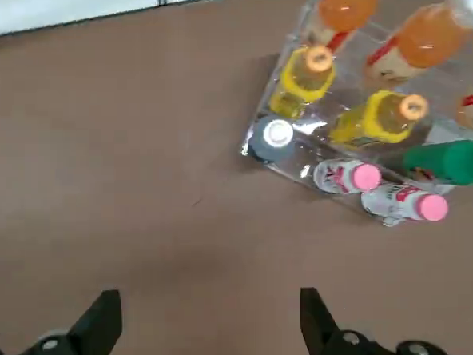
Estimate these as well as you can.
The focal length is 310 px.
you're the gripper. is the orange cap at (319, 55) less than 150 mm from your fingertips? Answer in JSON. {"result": false}
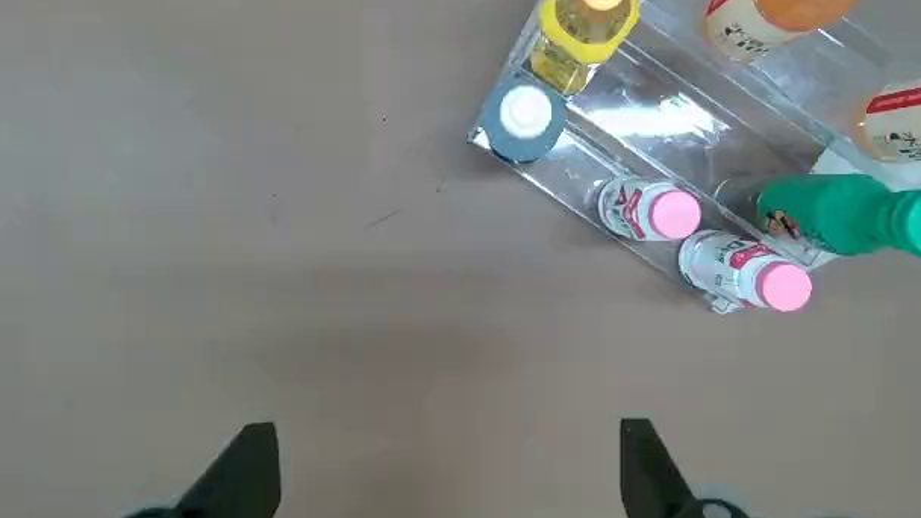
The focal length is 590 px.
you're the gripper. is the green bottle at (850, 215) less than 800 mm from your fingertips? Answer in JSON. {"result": true}
